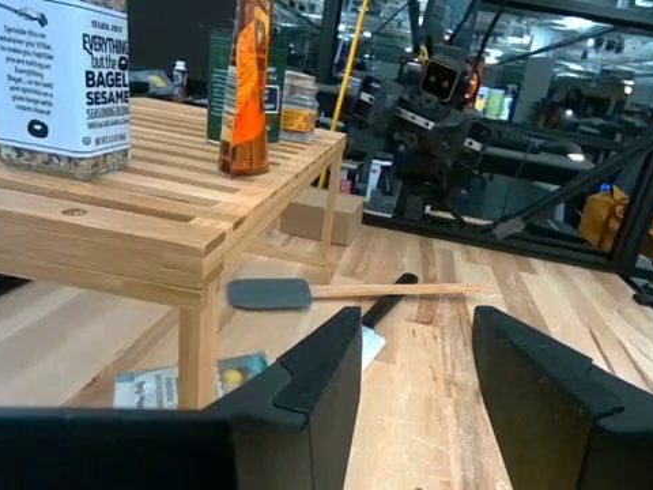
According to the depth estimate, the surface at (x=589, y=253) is 715 mm from the camera.
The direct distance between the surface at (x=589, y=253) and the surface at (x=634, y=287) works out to 95 mm.
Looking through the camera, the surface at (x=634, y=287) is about 641 mm away.
